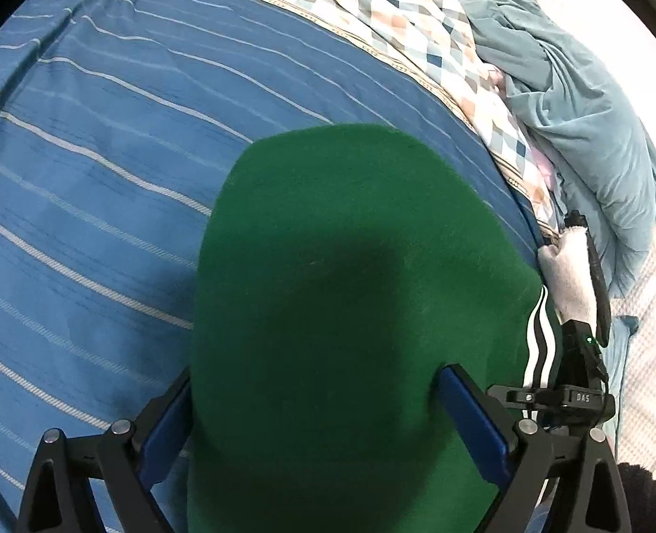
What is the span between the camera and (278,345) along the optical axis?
0.286 ft

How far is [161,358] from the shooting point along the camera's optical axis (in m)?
0.12

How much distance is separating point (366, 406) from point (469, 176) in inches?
14.00

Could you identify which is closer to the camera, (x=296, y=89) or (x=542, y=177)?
(x=296, y=89)

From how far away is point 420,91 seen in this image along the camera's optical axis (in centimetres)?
35.2

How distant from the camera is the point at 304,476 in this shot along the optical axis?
0.271ft

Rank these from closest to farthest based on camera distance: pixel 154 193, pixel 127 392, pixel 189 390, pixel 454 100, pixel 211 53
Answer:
pixel 189 390
pixel 127 392
pixel 154 193
pixel 211 53
pixel 454 100

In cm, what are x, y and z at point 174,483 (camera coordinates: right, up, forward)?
(-7.9, -11.0, 10.0)

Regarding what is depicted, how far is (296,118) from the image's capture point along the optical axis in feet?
0.69

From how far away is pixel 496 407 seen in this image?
7.2 centimetres

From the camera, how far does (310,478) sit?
0.272ft

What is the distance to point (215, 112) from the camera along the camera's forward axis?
0.17 meters

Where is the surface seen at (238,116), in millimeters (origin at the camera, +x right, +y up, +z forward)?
(-64, 111, 184)

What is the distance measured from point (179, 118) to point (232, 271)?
14.1 centimetres

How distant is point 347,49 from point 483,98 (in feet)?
0.96

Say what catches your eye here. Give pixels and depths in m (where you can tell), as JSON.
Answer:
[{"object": "checked quilt", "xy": [415, 25]}, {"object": "blue bedspread", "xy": [88, 190], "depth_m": 0.117}, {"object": "crumpled teal blanket", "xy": [577, 119]}, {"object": "green garment", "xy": [344, 315], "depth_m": 0.096}]

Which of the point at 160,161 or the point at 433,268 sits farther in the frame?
the point at 160,161

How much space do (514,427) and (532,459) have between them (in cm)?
1.5
